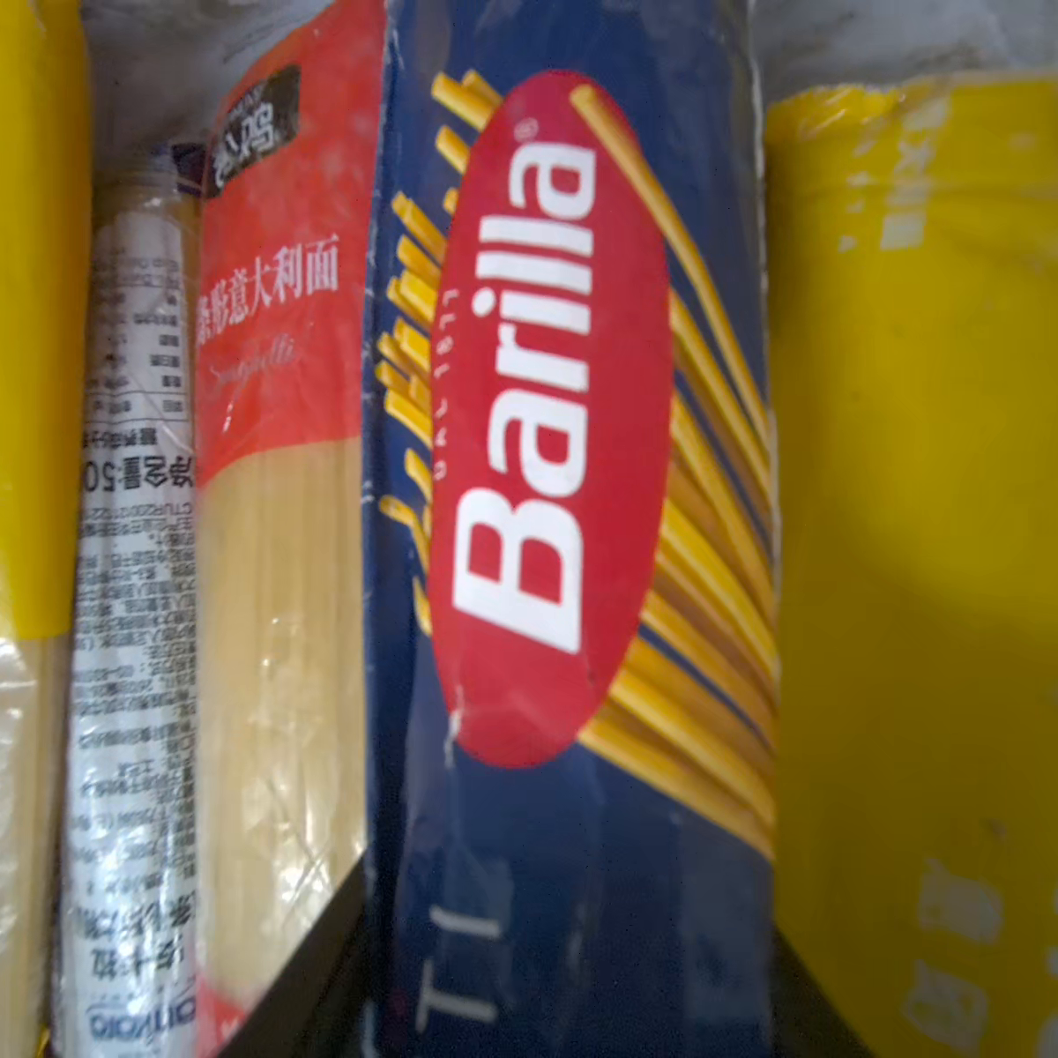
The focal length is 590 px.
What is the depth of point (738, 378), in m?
0.070
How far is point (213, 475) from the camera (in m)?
0.143
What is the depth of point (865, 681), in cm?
8.8
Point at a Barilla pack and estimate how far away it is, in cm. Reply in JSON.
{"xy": [560, 459], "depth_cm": 6.7}
